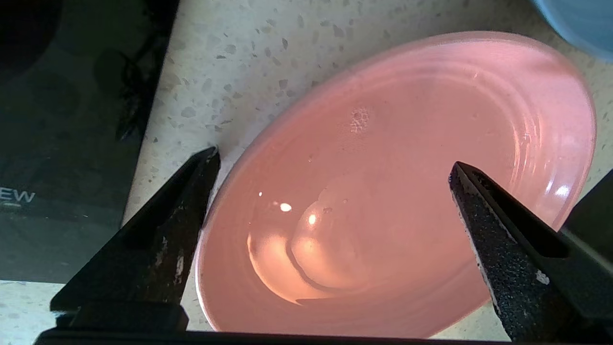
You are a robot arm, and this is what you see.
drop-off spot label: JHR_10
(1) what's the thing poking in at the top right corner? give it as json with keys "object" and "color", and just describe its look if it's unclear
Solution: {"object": "part of a smooth item with a curved edge", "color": "blue"}
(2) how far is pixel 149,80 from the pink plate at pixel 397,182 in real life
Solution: 11.8 cm
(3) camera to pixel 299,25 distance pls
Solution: 11.2 cm
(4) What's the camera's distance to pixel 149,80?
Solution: 10.4 cm
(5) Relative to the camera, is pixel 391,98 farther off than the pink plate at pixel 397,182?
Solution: nope
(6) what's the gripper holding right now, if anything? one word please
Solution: nothing
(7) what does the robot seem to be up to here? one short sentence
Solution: it seems to be reaching toward a dish on the counter, maybe to pick it up or put something in it.
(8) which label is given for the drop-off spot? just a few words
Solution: it's JHR_10
